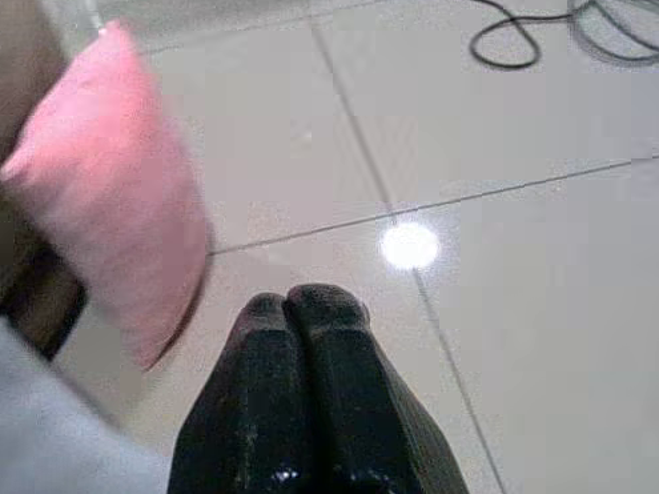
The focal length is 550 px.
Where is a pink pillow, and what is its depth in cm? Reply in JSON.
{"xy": [97, 171], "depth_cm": 56.0}
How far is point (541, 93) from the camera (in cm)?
95.4
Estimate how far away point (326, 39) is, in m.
1.115
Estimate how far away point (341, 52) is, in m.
1.085
